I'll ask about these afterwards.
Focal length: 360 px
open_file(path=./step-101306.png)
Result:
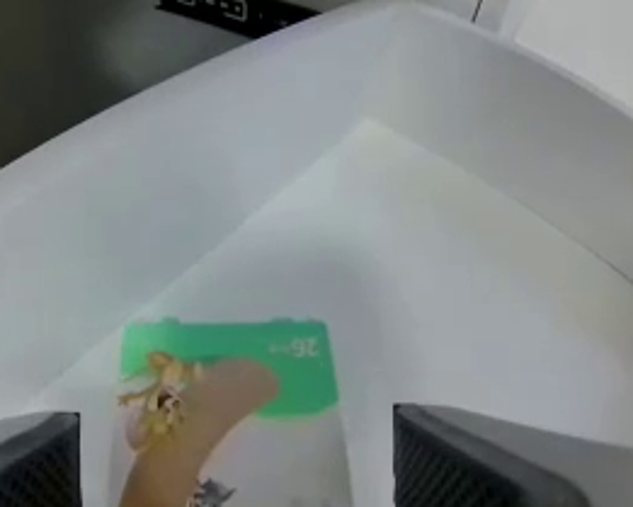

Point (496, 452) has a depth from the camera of 56 millimeters.
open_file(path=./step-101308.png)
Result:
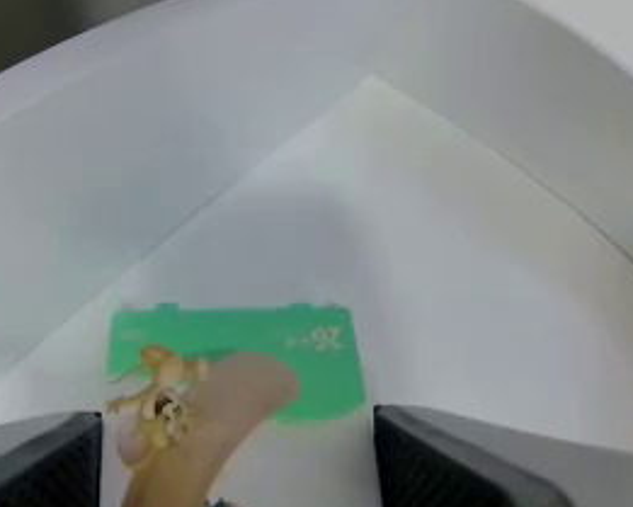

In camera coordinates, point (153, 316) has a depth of 109 millimeters.
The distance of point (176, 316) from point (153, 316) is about 7 millimeters.
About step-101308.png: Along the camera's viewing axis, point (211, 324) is 112 millimeters out.
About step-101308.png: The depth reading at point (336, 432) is 110 millimeters.
